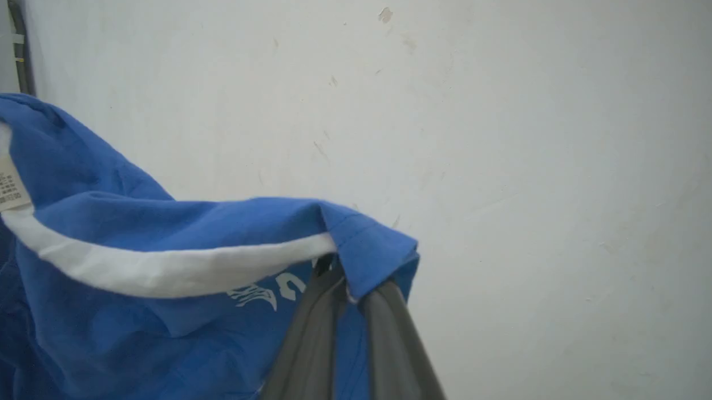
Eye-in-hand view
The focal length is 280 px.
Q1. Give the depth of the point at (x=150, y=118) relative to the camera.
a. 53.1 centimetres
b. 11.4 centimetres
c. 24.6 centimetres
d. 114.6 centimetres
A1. a.

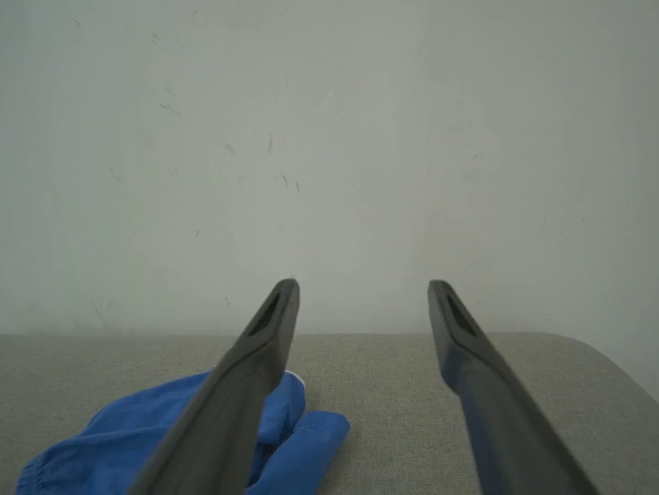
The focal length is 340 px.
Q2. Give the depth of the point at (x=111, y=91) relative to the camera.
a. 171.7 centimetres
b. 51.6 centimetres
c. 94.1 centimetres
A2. b.

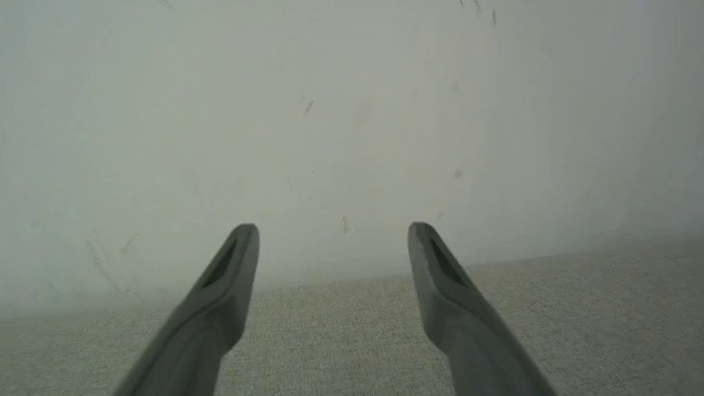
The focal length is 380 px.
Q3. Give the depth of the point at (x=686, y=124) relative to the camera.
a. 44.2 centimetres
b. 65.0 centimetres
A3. a.

